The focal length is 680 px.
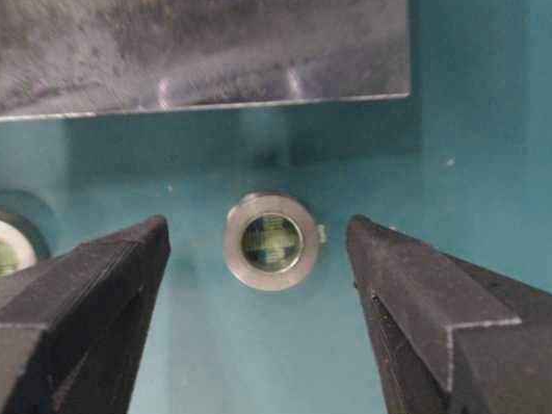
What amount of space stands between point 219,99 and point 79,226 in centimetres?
5.6

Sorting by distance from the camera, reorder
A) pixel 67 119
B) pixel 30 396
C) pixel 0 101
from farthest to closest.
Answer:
pixel 67 119 > pixel 0 101 > pixel 30 396

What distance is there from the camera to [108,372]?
123 mm

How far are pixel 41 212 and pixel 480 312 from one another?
123 millimetres

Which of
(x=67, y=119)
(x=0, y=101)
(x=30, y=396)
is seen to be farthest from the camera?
(x=67, y=119)

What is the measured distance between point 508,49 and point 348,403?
106mm

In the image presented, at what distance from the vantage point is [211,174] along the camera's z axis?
178mm

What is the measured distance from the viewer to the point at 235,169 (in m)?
0.179

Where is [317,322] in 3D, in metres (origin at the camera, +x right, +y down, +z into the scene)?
(0.012, 0.032, 0.186)

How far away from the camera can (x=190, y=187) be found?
0.586 feet

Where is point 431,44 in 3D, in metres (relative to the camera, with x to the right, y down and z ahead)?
(0.041, -0.042, 0.178)

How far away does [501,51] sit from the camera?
0.588ft

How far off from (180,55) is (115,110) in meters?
0.019

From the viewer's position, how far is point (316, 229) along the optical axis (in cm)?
17.7

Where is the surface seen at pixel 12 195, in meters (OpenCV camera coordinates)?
(-0.069, -0.003, 0.175)

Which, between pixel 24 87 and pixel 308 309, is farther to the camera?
pixel 308 309

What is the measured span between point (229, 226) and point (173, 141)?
2.7cm

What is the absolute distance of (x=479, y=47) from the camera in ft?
0.586

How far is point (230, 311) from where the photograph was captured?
0.184m

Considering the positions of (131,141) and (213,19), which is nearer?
(213,19)

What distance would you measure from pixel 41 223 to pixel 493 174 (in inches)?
4.78

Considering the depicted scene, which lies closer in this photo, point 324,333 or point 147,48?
point 147,48

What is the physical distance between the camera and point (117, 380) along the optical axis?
0.123 metres
